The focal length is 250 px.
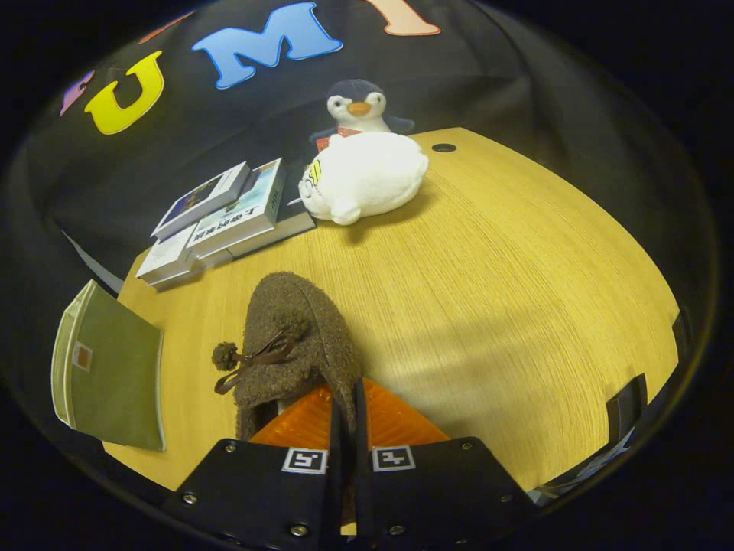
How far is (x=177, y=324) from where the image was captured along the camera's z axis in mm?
329

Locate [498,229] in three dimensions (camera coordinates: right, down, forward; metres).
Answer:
(0.175, -0.070, 0.297)

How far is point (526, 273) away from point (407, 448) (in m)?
0.258

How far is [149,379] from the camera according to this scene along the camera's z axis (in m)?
0.242

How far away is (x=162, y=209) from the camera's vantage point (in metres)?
0.594

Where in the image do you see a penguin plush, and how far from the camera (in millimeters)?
(358, 107), 316 millimeters

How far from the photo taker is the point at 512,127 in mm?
507

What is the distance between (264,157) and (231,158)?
0.101 meters

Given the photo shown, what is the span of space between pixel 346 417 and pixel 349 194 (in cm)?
28.2

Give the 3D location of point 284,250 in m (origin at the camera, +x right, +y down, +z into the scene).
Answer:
(-0.125, -0.044, 0.367)

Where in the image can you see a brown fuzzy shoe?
[297, 336]

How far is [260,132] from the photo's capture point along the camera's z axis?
1.751 ft

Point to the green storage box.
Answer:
(109, 375)

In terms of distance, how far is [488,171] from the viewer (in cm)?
38.7

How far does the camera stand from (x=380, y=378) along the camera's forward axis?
21.6 cm

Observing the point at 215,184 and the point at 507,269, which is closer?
the point at 507,269

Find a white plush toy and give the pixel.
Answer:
[366, 177]

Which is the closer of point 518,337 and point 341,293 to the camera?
point 518,337

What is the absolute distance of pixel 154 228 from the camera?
627mm

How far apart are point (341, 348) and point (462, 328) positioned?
141mm

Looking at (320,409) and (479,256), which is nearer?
(320,409)

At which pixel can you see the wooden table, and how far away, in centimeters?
(504,307), 23.1 centimeters
